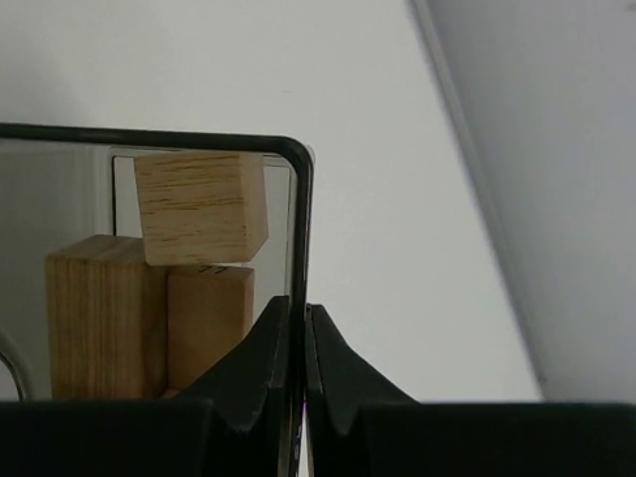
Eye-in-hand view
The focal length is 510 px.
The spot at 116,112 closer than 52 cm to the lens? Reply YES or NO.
YES.
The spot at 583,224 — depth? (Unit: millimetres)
Maybe 537 mm.
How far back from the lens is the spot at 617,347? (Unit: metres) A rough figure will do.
Estimated at 0.63 m.
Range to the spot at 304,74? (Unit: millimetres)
About 335 mm from the camera.
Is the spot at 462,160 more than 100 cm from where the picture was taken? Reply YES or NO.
NO.
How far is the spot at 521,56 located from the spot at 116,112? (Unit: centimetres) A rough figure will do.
That's roughly 36 cm.
